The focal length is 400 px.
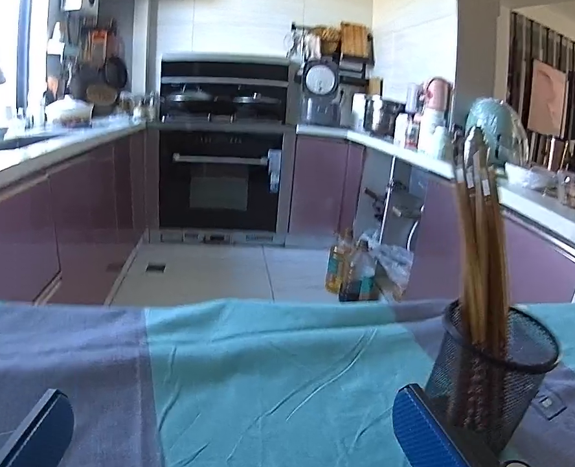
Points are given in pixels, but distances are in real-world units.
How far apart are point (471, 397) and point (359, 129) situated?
2.23 m

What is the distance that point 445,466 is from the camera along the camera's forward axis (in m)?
0.07

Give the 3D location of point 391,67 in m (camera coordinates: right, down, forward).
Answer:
(0.691, -1.076, 2.367)

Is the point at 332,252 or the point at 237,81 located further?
the point at 237,81

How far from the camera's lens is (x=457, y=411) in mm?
245

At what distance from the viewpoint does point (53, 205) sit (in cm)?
95.5

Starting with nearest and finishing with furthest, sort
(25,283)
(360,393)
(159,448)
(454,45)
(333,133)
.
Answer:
1. (159,448)
2. (360,393)
3. (25,283)
4. (454,45)
5. (333,133)

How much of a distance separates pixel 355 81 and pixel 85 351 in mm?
2758

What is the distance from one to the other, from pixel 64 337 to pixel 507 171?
1243 millimetres

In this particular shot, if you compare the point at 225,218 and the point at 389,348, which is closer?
the point at 389,348

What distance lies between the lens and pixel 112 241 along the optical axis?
1.62 metres

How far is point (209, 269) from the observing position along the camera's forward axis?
2100 millimetres

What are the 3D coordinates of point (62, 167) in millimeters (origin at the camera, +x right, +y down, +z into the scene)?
(-636, -207, 1009)

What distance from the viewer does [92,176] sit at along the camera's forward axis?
4.275 feet

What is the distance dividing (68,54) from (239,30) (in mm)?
1167

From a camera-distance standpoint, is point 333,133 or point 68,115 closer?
point 68,115

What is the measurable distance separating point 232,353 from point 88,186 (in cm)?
118.6

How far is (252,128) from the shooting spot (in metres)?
2.27

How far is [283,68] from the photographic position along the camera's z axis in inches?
100.50

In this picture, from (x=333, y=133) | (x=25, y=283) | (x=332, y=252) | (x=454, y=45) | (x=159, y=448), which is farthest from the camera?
(x=333, y=133)

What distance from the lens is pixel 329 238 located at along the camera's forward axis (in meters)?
2.56

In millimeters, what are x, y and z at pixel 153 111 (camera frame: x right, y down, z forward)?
(-851, -824, 2444)

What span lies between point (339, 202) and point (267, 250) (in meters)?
0.54
